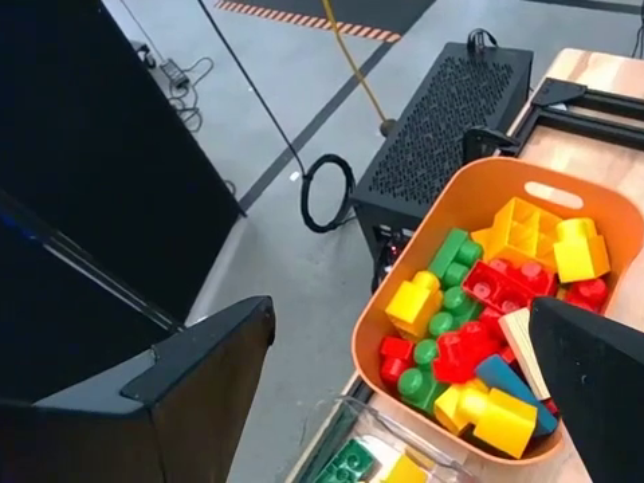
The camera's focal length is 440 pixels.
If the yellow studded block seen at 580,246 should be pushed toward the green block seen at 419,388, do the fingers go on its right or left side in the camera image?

Right

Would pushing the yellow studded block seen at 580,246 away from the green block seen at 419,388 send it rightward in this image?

Yes

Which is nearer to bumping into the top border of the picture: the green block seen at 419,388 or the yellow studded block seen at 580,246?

The yellow studded block

